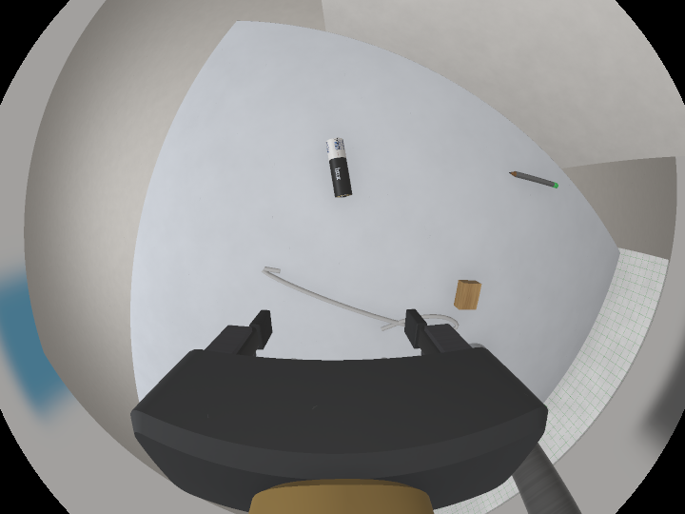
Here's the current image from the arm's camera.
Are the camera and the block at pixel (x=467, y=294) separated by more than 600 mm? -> No
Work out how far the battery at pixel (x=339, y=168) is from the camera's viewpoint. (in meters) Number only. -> 0.252
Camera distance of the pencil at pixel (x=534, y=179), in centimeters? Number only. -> 25.4
